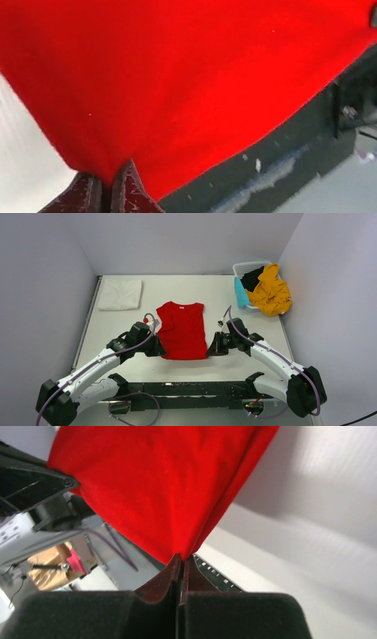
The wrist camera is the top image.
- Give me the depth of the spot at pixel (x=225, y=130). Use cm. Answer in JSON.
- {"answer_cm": 18.5}
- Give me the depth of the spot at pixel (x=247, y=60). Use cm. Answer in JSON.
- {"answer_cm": 19.7}
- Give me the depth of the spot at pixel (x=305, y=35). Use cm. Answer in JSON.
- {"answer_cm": 22.3}
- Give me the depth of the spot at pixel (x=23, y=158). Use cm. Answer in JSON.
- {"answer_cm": 22.7}
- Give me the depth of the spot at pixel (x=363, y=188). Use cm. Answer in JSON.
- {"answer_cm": 58.0}
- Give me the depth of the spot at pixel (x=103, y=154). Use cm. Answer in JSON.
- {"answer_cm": 13.3}
